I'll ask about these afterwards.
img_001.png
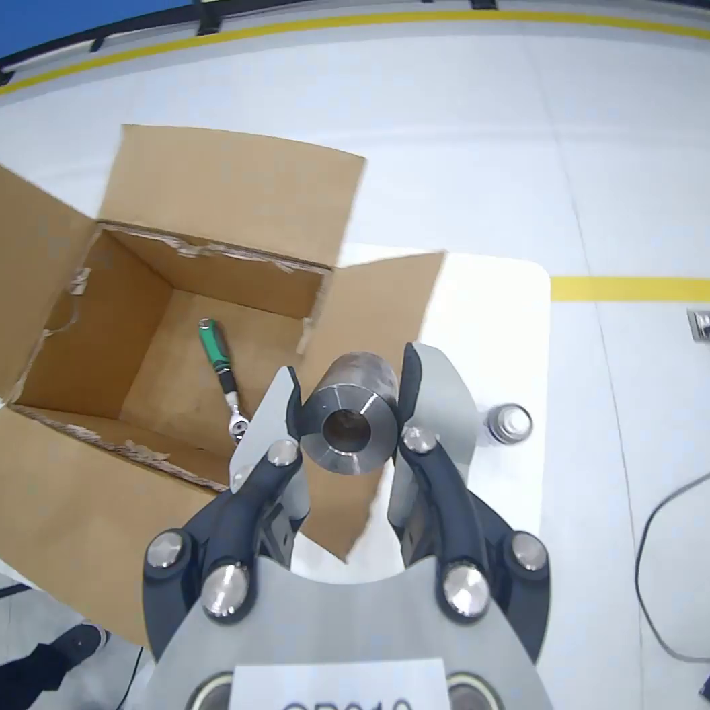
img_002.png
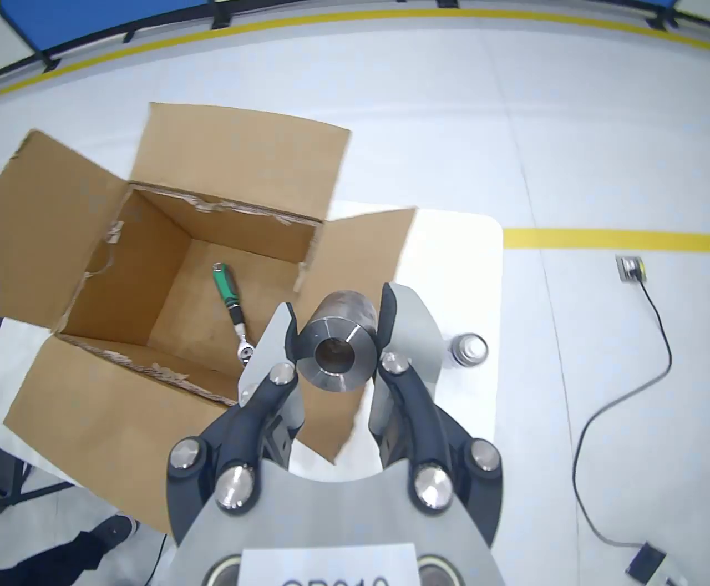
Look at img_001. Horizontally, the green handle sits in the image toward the left.
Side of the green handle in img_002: left.
